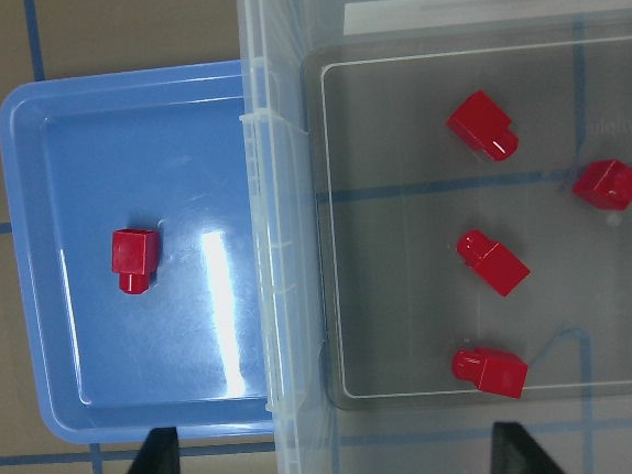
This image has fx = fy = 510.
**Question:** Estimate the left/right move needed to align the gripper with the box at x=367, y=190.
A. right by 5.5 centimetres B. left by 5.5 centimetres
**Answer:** A

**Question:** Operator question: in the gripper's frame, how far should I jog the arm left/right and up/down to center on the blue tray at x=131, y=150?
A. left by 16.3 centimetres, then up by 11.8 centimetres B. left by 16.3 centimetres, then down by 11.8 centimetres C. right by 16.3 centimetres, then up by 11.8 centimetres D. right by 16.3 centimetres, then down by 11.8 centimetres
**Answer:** A

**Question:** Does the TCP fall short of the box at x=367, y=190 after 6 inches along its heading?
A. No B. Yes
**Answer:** B

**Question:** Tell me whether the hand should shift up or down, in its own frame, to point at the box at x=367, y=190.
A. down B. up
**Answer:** B

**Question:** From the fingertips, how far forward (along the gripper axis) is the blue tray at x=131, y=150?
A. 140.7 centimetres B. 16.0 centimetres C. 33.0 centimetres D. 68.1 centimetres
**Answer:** C

